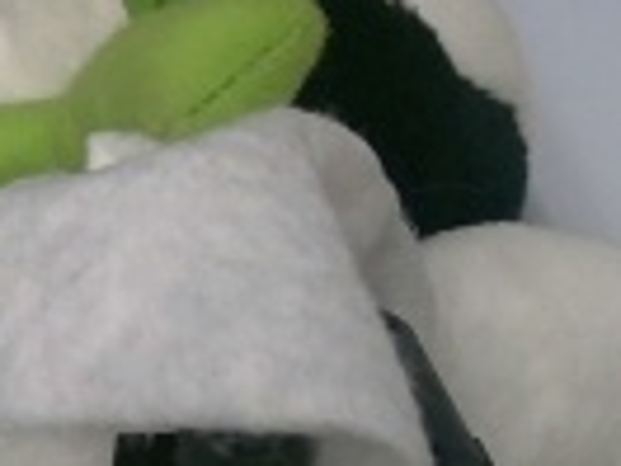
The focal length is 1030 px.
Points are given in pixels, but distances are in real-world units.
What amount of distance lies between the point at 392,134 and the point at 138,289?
7.3 cm

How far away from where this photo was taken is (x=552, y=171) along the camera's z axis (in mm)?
272

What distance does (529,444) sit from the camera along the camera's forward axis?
0.405ft

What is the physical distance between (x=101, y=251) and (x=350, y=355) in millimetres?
23

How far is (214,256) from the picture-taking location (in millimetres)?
84

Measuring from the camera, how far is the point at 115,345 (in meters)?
0.082

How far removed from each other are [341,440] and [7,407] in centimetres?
2.8

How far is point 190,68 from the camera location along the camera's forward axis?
121 millimetres

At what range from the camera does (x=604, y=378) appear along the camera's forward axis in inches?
5.09

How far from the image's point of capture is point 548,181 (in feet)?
0.886

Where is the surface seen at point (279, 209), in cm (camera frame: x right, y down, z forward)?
(-0.3, -0.2, 8.7)

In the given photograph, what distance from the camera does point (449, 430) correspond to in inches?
3.41

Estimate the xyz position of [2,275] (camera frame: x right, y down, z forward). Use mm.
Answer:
(-26, 4, 85)

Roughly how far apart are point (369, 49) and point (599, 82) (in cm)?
15.3

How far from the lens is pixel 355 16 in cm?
14.9

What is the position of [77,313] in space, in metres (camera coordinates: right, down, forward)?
(-0.019, 0.007, 0.083)
